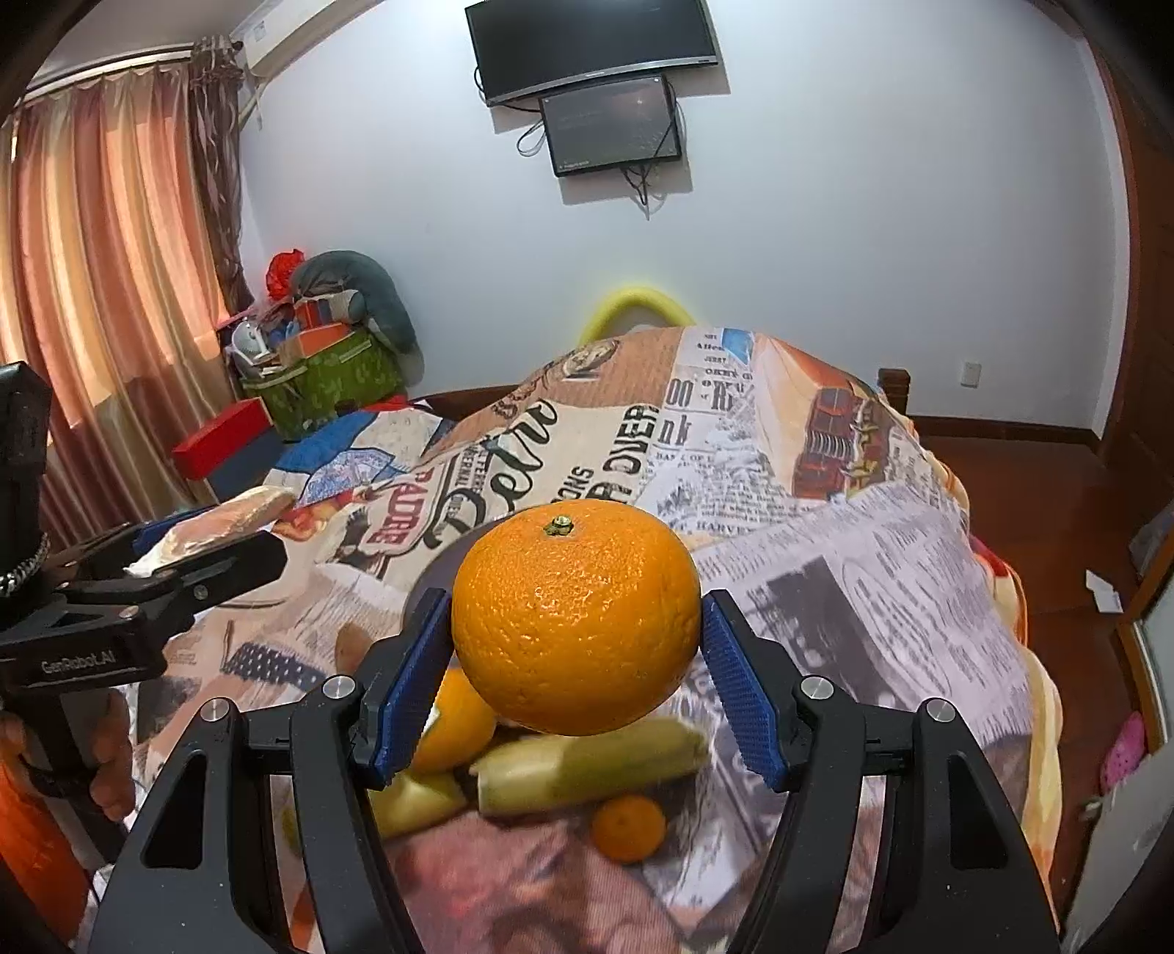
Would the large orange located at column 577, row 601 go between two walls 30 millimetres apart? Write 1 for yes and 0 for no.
0
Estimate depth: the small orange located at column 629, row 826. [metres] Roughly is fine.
0.16 metres
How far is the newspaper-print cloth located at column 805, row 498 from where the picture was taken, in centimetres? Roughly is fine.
37 centimetres
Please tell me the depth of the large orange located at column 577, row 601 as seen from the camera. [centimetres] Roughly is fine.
9 centimetres
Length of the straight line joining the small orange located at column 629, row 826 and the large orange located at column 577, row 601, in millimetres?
143 millimetres
